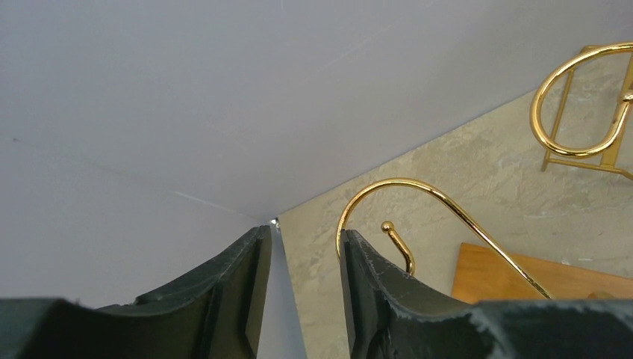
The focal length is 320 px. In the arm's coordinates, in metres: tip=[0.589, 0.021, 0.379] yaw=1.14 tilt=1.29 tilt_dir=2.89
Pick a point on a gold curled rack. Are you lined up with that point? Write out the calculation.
Gold curled rack: pixel (445, 197)
Where the gripper would land if it went straight down: (449, 289)
Offset right in the picture ~ 0.014 m
Offset up in the picture ~ 0.123 m
Picture right, in the arm's axes = (cos(yaw), sin(yaw)) = (cos(1.14), sin(1.14)) = (0.418, 0.909)
Picture up, in the arm's axes = (-sin(yaw), cos(yaw)) = (-0.909, 0.418)
Move = offset right * picture right + offset up * picture up = 0.014 * (0.418, 0.909) + 0.123 * (-0.909, 0.418) = (-0.106, 0.064) m
Target = tip + move = (0.589, 0.021) + (-0.106, 0.064) = (0.483, 0.085) m
Distance to move = sqrt((-0.106)**2 + 0.064**2) = 0.124 m
Lined up (within 0.02 m)? 0.124 >= 0.02, so no
